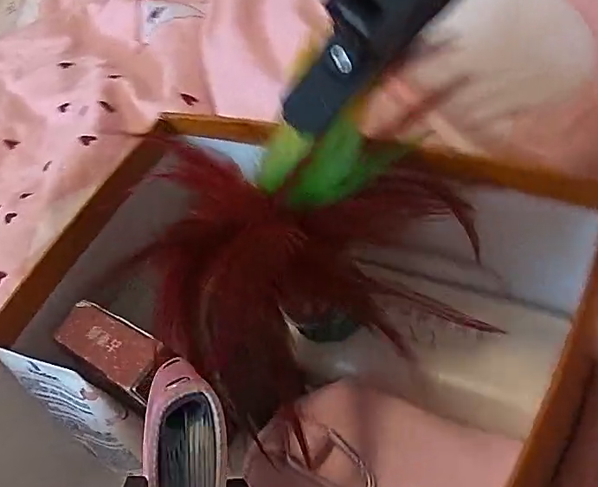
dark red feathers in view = Yes
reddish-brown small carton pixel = (114, 355)
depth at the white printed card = 0.253m
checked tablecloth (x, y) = Not visible
